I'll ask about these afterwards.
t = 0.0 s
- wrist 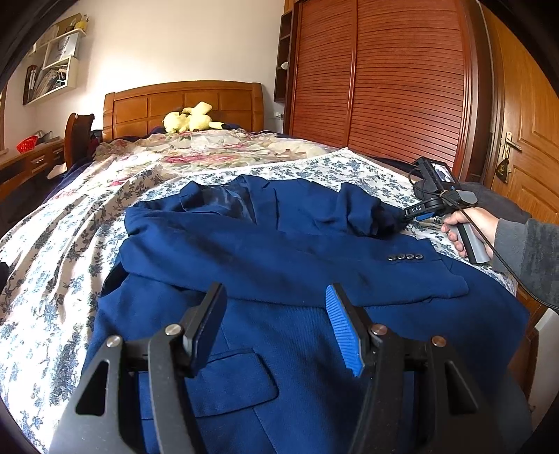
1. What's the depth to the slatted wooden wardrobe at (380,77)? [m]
0.783
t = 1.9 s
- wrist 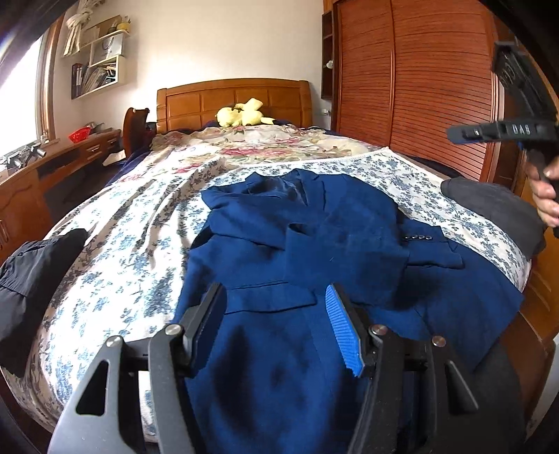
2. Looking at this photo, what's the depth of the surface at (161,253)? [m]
0.329
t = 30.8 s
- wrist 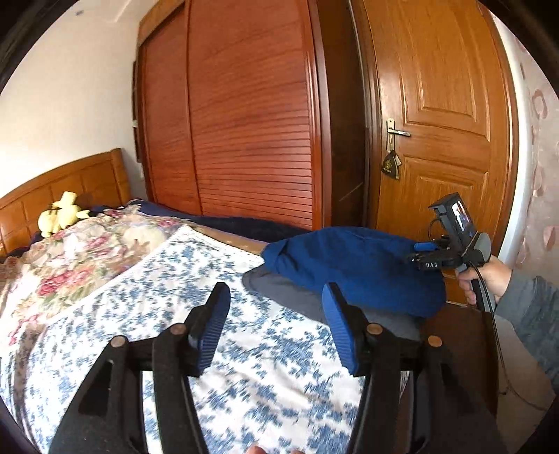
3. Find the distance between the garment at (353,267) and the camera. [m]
0.350
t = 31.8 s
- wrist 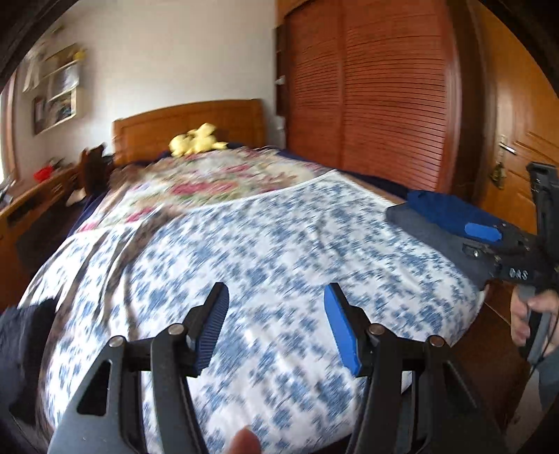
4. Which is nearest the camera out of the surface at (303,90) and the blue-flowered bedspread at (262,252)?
blue-flowered bedspread at (262,252)
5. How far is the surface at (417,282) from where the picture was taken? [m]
0.390
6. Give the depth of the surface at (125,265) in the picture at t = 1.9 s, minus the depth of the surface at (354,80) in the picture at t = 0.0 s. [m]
-0.645
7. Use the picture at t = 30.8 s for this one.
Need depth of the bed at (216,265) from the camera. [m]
0.605
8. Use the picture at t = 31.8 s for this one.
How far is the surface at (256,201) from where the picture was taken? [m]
0.818
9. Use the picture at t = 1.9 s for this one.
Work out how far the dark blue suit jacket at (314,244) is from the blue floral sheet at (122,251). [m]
0.343
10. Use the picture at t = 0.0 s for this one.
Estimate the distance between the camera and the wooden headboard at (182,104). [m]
1.421
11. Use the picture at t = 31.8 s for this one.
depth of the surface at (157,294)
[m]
0.397
